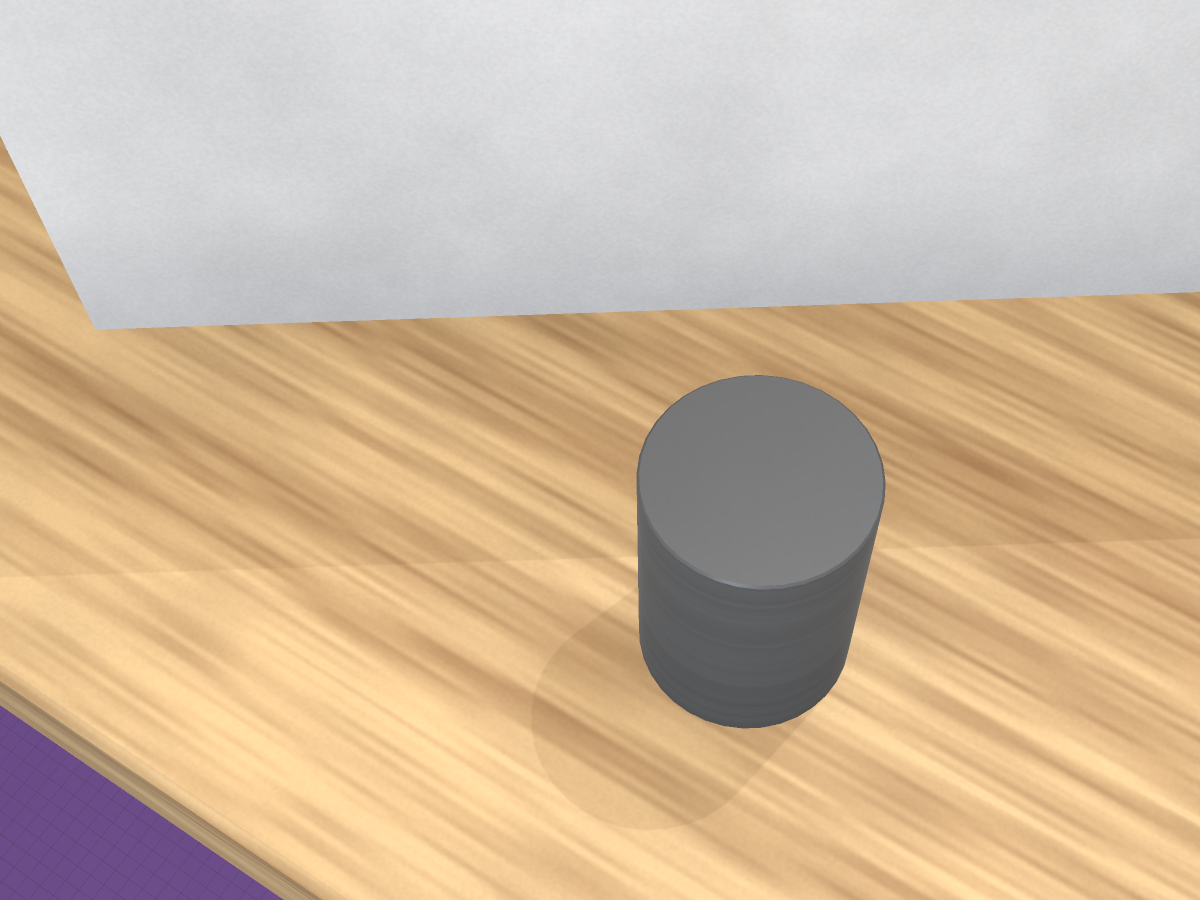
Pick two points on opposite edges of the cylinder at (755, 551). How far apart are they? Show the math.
Actual size ≈ 3.4 cm
Endpoints: (638, 551), (871, 551)
Apparent size = 871 − 638 = 233 px
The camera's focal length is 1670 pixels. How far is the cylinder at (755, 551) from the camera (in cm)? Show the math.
Distance = focal length × actual size / apparent size = 1670 × 3.4 / 233 = 24.4 cm
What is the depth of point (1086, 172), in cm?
28.6
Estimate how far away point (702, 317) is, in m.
0.317
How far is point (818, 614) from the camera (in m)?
0.241
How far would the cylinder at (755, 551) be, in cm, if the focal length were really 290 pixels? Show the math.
Distance = focal length × actual size / apparent size = 290 × 3.4 / 233 = 4.2 cm
